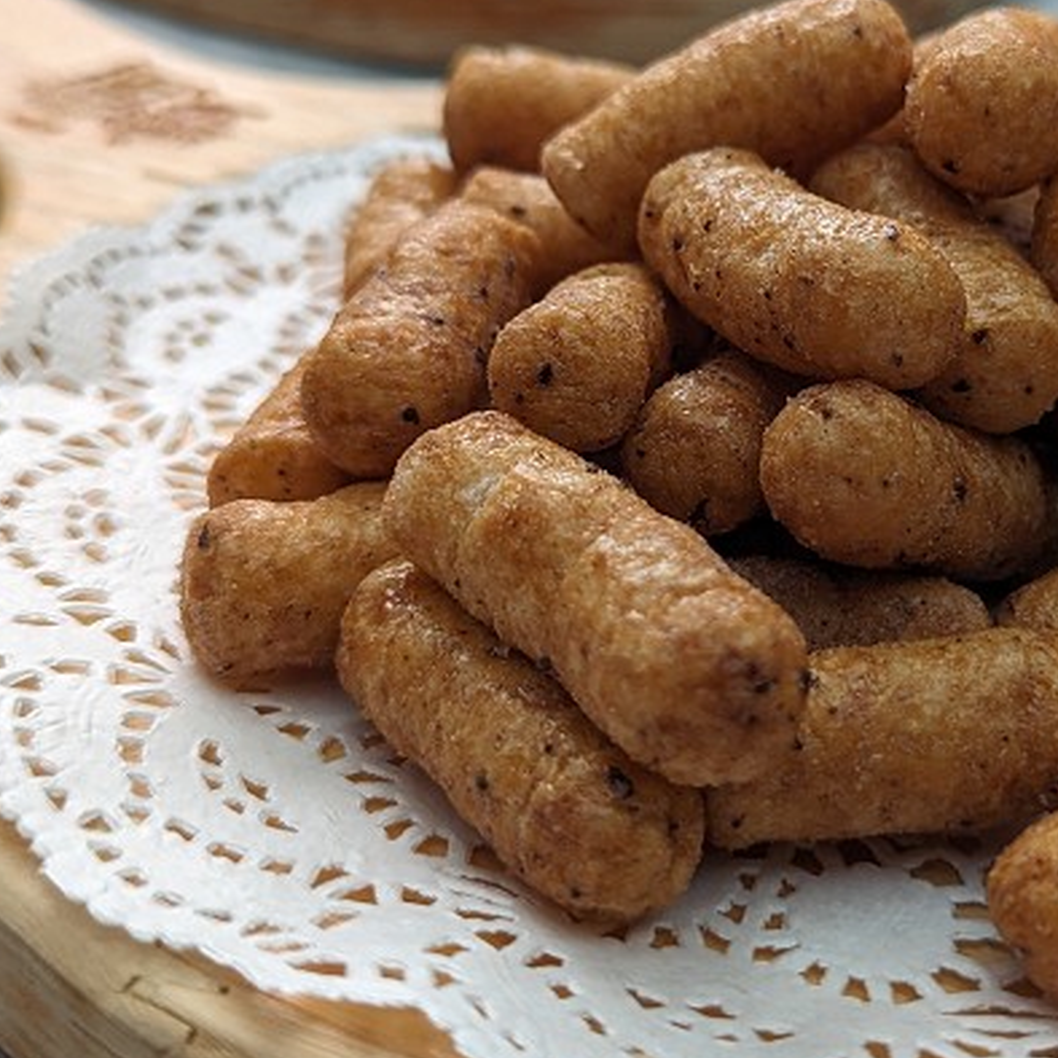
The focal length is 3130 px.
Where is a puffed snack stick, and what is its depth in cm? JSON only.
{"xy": [605, 597], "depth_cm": 28.3}
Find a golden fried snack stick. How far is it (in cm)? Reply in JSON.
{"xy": [941, 739], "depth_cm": 29.3}
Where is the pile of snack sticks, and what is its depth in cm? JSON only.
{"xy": [941, 484], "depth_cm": 30.8}
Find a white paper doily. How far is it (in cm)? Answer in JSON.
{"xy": [900, 946], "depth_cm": 29.1}
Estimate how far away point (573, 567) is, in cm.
28.7
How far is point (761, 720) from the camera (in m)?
0.278
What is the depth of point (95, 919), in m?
0.278
